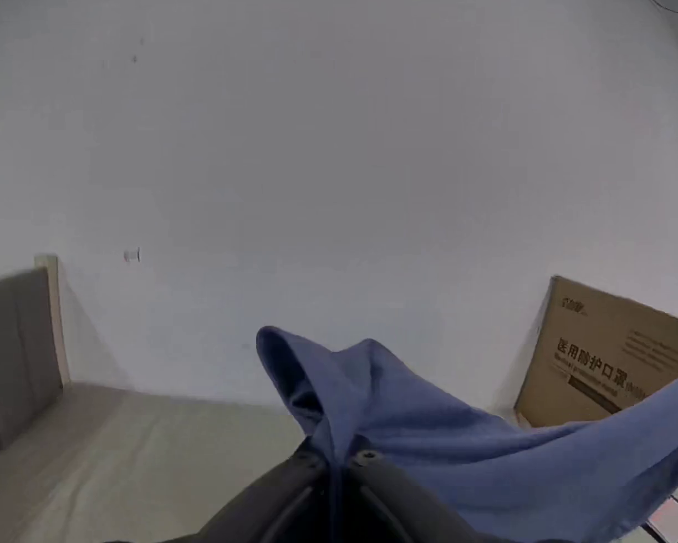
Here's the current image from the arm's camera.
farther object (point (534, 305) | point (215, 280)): point (534, 305)
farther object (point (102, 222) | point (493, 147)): point (493, 147)
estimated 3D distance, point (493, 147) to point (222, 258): 0.80 m
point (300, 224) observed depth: 0.75 m
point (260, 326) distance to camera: 0.78 m
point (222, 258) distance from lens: 0.74 m
